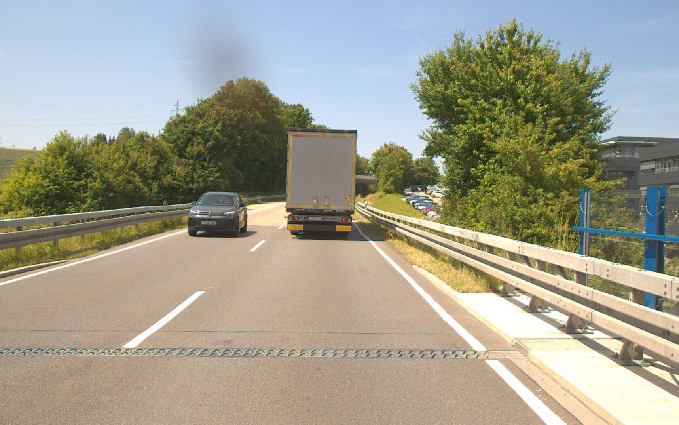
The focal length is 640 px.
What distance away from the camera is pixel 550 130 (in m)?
23.3

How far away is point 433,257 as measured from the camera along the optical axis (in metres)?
15.0

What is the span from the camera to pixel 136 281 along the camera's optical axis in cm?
1146

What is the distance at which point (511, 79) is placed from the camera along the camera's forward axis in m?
25.5

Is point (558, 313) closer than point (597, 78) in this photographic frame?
Yes

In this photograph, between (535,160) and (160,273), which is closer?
(160,273)

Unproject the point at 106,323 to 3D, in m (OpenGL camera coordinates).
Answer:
(-2.76, -1.25, -7.62)

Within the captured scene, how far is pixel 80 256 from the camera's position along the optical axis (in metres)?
15.6

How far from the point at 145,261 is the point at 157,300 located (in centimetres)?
572

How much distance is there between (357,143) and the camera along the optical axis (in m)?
22.8

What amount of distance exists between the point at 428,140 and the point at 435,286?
73.0ft

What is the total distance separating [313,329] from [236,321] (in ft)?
3.79

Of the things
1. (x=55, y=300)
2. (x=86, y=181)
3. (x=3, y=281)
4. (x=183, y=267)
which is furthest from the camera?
(x=86, y=181)

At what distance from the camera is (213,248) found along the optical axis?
1819cm

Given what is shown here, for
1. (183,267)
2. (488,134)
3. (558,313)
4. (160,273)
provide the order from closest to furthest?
(558,313)
(160,273)
(183,267)
(488,134)

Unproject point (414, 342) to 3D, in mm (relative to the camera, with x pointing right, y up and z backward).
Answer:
(797, -1322, -6848)

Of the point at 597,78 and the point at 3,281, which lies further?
the point at 597,78

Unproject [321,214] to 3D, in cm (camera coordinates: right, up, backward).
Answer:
(-73, -7, -2641)

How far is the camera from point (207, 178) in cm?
6891

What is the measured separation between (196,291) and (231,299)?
823mm

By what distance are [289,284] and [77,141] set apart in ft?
141

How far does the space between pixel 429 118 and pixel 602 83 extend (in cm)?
837

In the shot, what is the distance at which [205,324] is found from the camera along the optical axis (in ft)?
24.9
